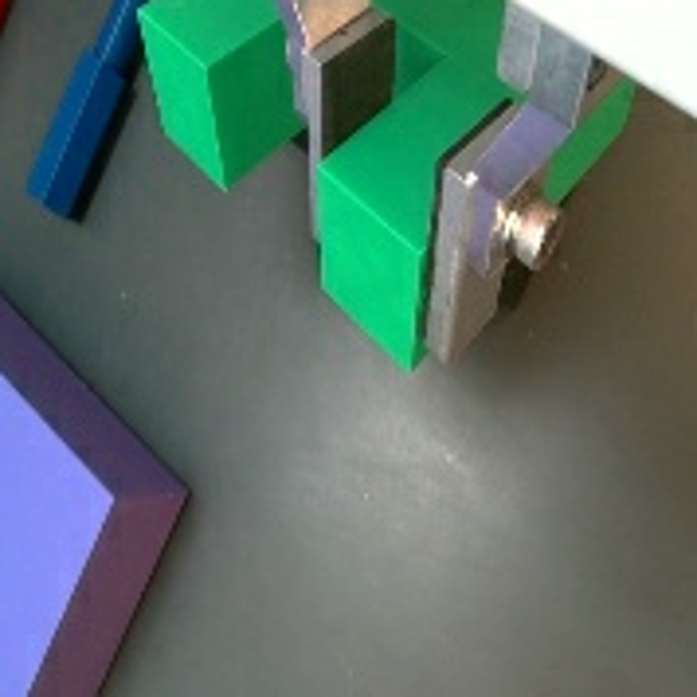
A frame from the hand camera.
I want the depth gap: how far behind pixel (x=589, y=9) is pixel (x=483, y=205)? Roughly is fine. 4 centimeters
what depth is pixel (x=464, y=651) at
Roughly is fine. 23 centimeters
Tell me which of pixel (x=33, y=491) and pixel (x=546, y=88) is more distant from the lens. pixel (x=33, y=491)
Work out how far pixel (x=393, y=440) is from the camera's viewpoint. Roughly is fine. 24 centimeters
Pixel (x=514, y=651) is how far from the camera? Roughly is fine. 22 centimeters
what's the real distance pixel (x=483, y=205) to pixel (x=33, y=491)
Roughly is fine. 19 centimeters
